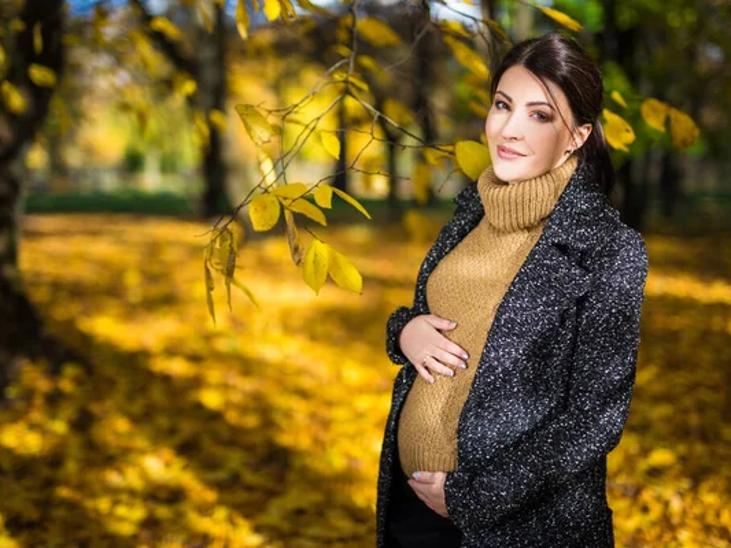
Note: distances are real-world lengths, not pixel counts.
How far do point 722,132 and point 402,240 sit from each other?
12.4 meters

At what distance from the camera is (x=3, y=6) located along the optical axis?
6975mm

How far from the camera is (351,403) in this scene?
4.02 meters

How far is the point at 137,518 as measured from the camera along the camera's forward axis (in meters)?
2.68

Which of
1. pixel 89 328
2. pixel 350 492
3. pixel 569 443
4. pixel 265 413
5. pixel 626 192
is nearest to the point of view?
pixel 569 443

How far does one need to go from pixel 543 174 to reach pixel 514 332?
0.33 metres

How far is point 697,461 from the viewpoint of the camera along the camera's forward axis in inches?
125

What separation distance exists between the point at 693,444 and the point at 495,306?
8.89ft

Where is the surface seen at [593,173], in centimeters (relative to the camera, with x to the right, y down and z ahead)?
(50, -22, 136)

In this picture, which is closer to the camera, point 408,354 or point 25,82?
point 408,354

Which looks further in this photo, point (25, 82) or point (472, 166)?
point (25, 82)

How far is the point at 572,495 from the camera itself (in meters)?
1.29

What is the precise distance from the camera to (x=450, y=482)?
4.15 ft

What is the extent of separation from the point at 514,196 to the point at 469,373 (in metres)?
0.38

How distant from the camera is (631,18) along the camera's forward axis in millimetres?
7535

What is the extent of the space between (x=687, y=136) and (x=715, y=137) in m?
18.2

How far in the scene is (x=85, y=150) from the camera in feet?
123

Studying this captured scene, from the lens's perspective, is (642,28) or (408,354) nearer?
(408,354)

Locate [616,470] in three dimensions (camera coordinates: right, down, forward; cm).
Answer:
(127, 100, 311)

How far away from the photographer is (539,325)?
4.02ft

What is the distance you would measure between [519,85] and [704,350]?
452 cm

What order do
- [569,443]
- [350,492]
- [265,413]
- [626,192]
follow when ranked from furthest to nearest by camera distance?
[626,192] → [265,413] → [350,492] → [569,443]

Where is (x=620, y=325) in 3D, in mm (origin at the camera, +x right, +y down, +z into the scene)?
(483, 97, 1163)
